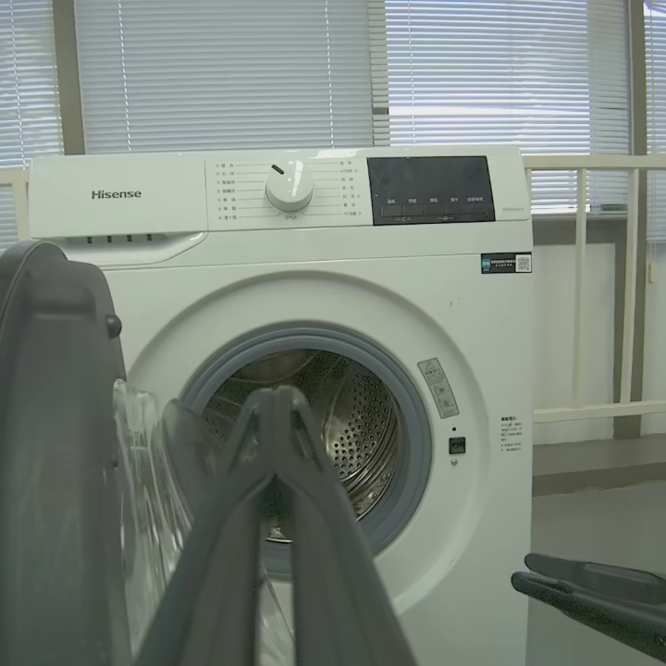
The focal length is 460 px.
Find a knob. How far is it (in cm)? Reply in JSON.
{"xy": [290, 178], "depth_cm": 50.3}
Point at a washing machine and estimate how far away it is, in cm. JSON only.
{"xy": [319, 269], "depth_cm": 52.1}
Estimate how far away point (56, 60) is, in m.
1.153
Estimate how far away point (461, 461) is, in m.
0.571
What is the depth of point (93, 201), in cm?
50.1
